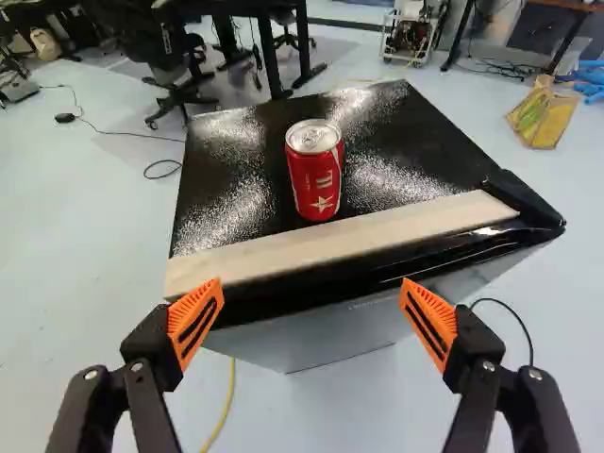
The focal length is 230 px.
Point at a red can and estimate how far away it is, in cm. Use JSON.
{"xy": [313, 141], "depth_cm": 21.7}
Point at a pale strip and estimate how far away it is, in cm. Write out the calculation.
Position in the image: (317, 244)
Endpoints: (165, 279), (503, 204)
Apparent size = √((503 - 165)² + (279 - 204)²) = 346 px
Real size ≈ 43.0 cm
Distance from the camera = focal length · real size / apparent size = 230 · 43.0 / 346 = 28.6 cm
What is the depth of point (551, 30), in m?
2.015
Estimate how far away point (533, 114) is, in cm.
152.9
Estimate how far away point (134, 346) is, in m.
0.109
